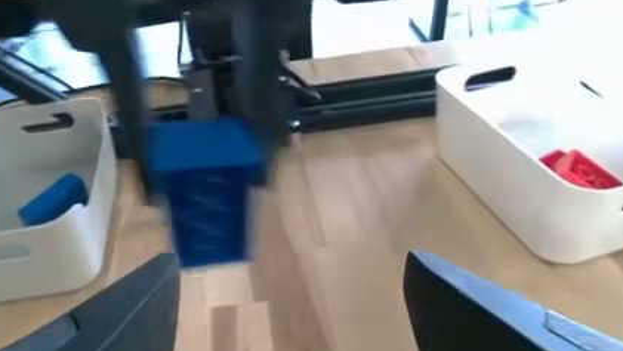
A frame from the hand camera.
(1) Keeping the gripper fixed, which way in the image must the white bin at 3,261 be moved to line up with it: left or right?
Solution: Right.
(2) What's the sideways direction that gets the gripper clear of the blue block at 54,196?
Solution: Right.
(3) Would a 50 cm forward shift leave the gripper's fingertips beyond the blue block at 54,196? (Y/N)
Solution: Y.
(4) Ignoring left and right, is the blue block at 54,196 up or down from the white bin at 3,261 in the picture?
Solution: Up.
